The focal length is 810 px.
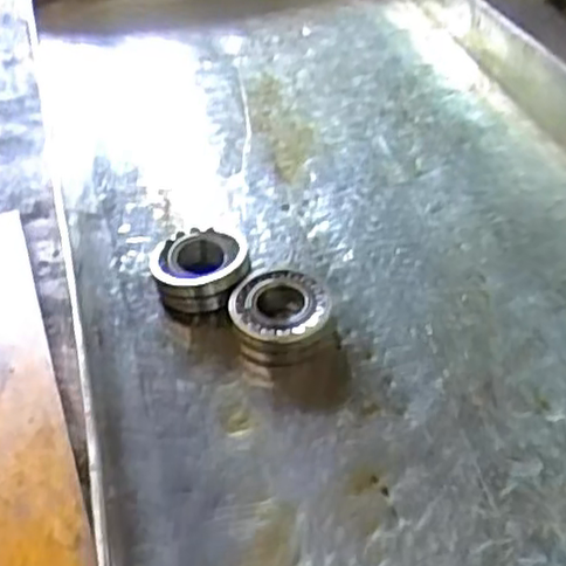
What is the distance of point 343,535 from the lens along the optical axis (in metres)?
0.756

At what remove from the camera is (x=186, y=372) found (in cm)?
92.7

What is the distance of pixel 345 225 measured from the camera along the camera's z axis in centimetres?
111.0

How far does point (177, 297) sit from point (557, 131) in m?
0.632

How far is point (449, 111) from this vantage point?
1319 mm

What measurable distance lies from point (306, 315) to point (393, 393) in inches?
5.22

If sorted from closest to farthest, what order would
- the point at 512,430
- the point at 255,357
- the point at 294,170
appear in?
the point at 512,430, the point at 255,357, the point at 294,170

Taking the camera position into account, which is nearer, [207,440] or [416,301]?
[207,440]

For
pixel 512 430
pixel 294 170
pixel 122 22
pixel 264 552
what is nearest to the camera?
pixel 264 552

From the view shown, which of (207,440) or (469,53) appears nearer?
(207,440)

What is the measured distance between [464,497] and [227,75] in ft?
2.833

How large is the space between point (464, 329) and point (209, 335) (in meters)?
0.302

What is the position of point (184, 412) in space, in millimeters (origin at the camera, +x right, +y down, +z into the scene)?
(-108, 142, 881)

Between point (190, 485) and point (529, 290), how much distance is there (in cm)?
47.5

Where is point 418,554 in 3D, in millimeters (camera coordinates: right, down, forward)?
(124, 250, 734)

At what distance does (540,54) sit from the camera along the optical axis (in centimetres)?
127.6

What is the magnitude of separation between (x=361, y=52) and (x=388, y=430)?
833 mm

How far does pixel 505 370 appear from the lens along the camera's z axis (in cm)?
89.2

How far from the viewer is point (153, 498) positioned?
78.9cm

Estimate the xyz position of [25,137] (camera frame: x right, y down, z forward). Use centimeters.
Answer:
(-52.5, -29.6, 165.8)

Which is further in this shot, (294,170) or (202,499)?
(294,170)

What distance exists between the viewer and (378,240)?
1072 mm

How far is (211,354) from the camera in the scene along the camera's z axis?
0.950 meters
